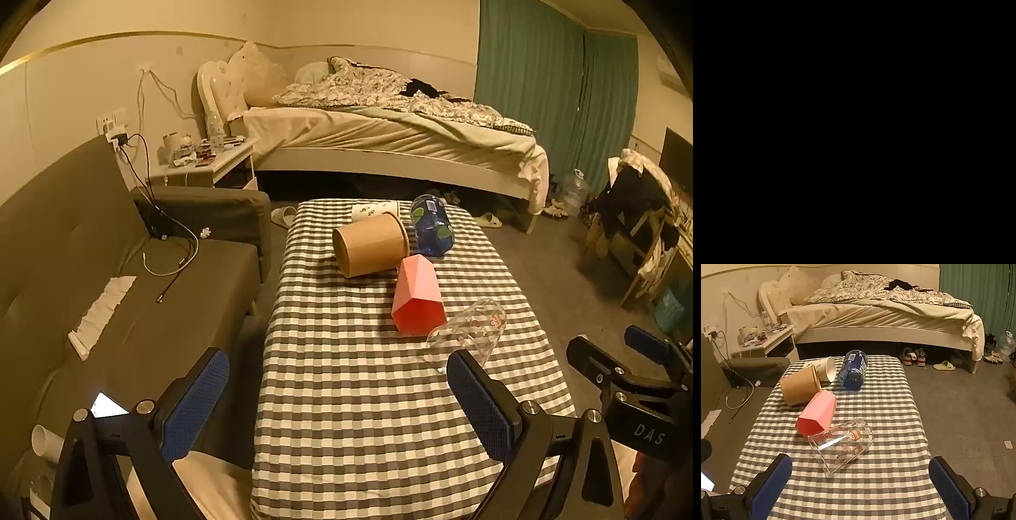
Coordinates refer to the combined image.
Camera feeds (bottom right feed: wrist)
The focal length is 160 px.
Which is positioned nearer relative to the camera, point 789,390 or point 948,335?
point 789,390

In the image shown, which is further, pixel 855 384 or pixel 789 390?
pixel 855 384

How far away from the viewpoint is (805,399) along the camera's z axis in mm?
366

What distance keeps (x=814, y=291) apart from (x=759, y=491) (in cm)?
192.3

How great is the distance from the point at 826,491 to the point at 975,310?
3377mm

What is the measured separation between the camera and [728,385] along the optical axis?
840 mm

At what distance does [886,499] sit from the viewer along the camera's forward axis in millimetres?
209

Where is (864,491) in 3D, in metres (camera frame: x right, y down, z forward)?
(0.009, 0.154, 0.224)

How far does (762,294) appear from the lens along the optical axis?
1121 mm

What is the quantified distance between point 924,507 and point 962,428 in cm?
91.1

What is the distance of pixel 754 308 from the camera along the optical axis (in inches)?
45.97

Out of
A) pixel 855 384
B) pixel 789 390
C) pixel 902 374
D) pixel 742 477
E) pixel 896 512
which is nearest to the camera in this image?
pixel 896 512

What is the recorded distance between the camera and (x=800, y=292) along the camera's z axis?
5.389 ft

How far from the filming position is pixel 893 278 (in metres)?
2.17

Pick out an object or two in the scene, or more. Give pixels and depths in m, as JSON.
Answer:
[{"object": "bench", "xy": [861, 517], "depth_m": 0.188}]

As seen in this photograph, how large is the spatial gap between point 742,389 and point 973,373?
2.00 meters

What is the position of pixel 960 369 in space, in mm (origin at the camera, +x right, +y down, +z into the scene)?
(1045, -258, 1463)

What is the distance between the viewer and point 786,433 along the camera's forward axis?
32.1cm
